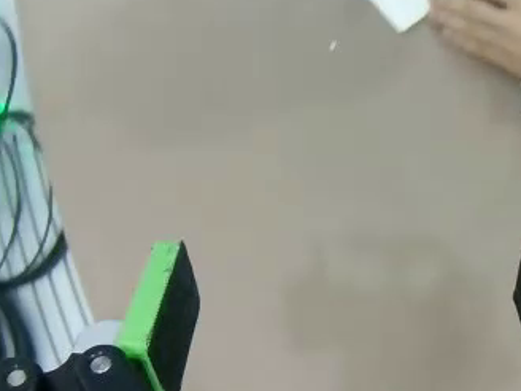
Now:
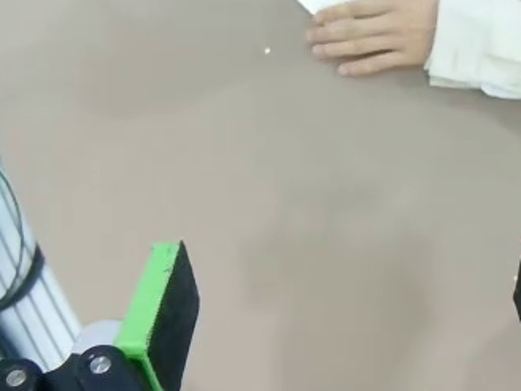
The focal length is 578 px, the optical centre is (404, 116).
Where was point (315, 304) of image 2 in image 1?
[347, 325]
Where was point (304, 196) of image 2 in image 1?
[351, 205]
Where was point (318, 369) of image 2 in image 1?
out of view
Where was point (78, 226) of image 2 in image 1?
[104, 205]
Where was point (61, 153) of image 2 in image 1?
[98, 126]
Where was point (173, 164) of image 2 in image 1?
[215, 153]
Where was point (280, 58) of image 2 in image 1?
[345, 54]
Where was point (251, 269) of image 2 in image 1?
[283, 277]
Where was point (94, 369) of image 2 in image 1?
on the gripper
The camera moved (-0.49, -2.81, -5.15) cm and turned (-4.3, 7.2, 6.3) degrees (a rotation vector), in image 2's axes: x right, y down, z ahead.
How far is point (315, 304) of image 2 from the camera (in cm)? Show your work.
Match in image 1: (347, 325)
Lens distortion: too large to triangulate
Depth ≈ 50.4 cm
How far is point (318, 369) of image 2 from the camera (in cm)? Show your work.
Match in image 1: out of view, so can't triangulate
Depth ≈ 49.1 cm
